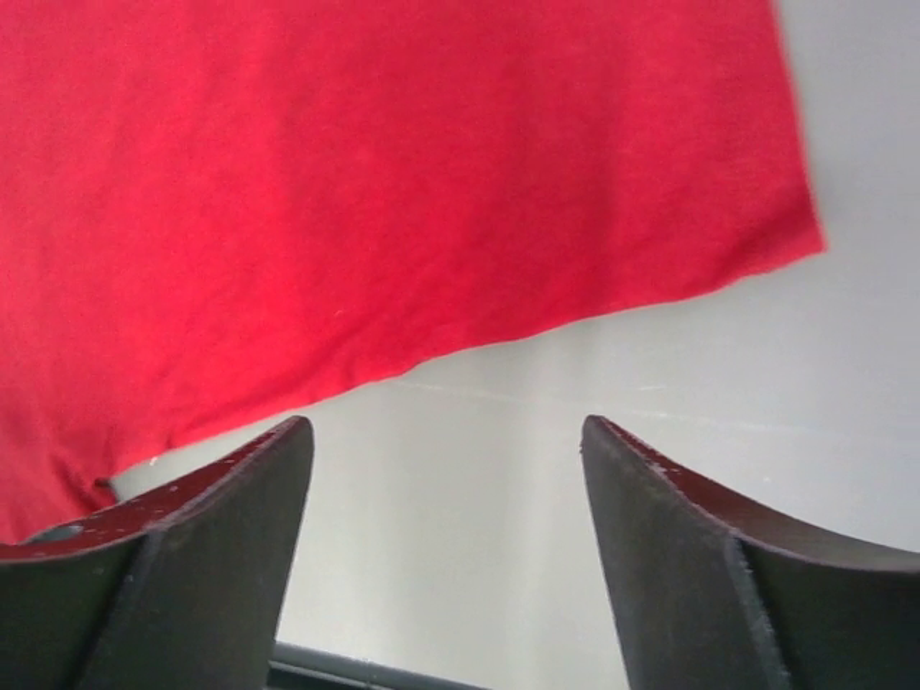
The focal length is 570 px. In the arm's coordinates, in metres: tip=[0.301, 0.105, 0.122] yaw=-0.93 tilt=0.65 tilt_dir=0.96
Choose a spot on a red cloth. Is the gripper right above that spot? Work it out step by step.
Red cloth: pixel (273, 204)
Where the gripper would land: (504, 333)
Offset right in the picture: about -0.108 m
Offset up in the picture: about 0.054 m
Picture right, in the arm's axes = (cos(yaw), sin(yaw)) = (cos(-0.93), sin(-0.93)) = (0.598, -0.802)
Picture up, in the arm's axes = (-sin(yaw), cos(yaw)) = (0.802, 0.598)
Move = offset right * picture right + offset up * picture up = -0.108 * (0.598, -0.802) + 0.054 * (0.802, 0.598) = (-0.021, 0.119) m
Target = tip + move = (0.301, 0.105) + (-0.021, 0.119) = (0.280, 0.224) m
Distance to move = sqrt((-0.021)^2 + 0.119^2) = 0.121 m
Lined up (within 0.02 m)? 0.121 >= 0.02, so no
